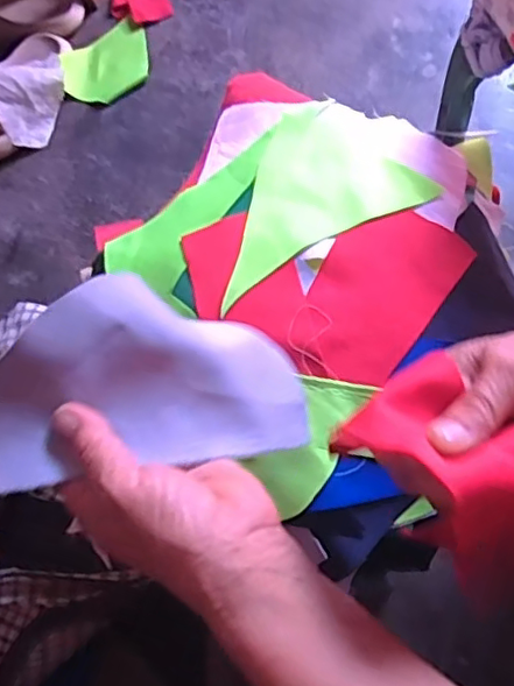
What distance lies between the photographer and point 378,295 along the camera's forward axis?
47.5cm

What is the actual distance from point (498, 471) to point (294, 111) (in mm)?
389

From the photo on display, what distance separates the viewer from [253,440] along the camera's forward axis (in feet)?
1.19

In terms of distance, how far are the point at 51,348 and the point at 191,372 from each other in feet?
0.21

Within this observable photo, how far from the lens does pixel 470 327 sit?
47.4 centimetres

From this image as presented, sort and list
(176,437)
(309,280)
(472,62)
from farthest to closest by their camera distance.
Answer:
(472,62) > (309,280) > (176,437)

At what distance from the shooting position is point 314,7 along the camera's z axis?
1.03m

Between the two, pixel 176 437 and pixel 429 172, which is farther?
pixel 429 172

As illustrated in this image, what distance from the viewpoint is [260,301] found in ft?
1.56

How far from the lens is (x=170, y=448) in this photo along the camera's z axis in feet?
1.13

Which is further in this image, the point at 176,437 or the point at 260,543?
the point at 176,437

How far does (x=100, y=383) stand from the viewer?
1.109 feet

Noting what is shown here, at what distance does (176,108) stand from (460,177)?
0.56 metres

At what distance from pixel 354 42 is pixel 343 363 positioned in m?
0.71

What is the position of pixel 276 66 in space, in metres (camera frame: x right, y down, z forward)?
(0.037, -0.393, 1.007)

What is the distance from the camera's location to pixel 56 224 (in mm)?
965

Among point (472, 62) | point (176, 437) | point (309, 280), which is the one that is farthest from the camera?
point (472, 62)

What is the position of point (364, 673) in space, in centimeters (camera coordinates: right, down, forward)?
(4.6, 13.9, 27.6)

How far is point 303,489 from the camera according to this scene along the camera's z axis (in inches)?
17.31

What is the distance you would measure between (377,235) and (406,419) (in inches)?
9.17

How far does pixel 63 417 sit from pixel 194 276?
19.8 centimetres

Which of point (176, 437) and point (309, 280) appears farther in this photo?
point (309, 280)

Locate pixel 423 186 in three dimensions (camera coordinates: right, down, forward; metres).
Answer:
(0.131, -0.120, 0.520)
